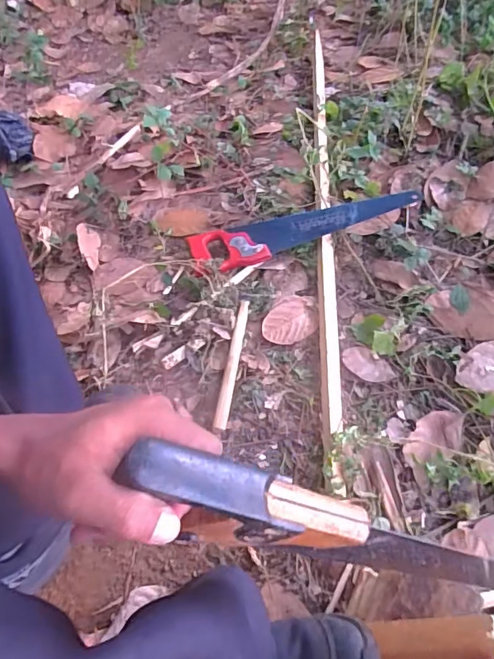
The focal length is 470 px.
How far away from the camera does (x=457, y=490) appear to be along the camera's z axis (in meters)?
0.596

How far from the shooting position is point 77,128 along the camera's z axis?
1058 mm

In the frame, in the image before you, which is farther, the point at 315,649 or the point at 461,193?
the point at 461,193

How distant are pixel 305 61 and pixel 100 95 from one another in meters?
0.531

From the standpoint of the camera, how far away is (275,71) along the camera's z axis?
3.674 ft

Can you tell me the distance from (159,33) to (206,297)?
3.313 ft

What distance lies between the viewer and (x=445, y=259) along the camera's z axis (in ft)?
2.565

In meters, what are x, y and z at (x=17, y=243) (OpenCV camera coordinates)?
(-0.233, -0.091, 0.495)

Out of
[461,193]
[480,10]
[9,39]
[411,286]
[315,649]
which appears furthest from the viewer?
[9,39]

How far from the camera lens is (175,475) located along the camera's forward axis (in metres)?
0.258

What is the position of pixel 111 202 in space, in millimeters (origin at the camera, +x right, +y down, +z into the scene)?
(-268, -256, 942)

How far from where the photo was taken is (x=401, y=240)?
804mm

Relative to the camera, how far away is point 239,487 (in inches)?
10.53

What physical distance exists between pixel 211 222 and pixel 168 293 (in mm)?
168

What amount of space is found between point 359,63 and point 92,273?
85.1 cm

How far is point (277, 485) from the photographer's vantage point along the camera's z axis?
0.913 ft

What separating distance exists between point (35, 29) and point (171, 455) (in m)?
1.504

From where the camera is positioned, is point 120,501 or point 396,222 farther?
point 396,222

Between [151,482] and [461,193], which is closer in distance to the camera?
[151,482]

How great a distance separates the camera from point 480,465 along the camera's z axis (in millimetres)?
580

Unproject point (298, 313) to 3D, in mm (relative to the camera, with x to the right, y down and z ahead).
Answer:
(84, -28, 749)

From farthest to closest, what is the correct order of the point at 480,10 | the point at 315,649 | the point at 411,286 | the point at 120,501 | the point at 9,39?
the point at 9,39
the point at 480,10
the point at 411,286
the point at 315,649
the point at 120,501

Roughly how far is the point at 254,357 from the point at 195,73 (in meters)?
0.870
